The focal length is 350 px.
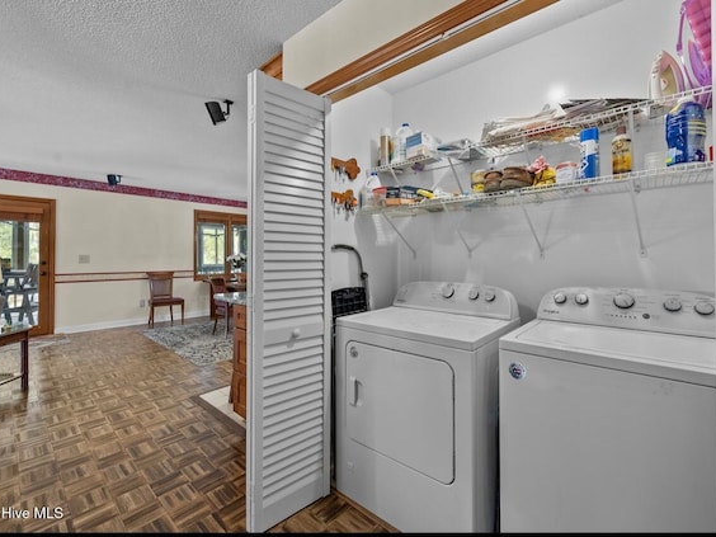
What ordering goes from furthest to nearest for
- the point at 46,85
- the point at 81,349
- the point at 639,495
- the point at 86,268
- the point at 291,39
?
the point at 86,268 > the point at 81,349 > the point at 46,85 > the point at 291,39 > the point at 639,495

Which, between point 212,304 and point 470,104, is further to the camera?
point 212,304

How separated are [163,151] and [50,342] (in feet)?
9.90

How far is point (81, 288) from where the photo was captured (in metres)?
5.27

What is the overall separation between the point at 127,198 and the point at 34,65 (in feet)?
12.9

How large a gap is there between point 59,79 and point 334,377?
107 inches

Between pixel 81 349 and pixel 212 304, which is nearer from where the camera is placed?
pixel 81 349

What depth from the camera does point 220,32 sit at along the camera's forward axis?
6.07 feet

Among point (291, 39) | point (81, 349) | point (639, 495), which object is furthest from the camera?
point (81, 349)

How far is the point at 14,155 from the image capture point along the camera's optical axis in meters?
4.02

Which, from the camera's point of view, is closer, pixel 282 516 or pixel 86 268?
pixel 282 516

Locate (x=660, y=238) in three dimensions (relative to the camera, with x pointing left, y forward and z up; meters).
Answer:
(-1.26, 1.45, 0.13)

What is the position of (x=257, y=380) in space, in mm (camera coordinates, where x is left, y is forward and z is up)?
(410, 1401, -454)

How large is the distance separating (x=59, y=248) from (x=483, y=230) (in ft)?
19.5

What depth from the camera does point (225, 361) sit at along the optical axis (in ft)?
12.5

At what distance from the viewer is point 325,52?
5.50 ft

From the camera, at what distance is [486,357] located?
1.31 metres

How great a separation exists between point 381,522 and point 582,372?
105 centimetres

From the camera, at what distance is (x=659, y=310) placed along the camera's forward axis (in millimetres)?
1298

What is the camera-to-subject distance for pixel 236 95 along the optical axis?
2.60 meters

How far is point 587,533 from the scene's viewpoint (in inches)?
8.1

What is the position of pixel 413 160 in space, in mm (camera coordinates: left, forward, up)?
(-307, 1921, 599)

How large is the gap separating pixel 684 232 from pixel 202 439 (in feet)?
8.95
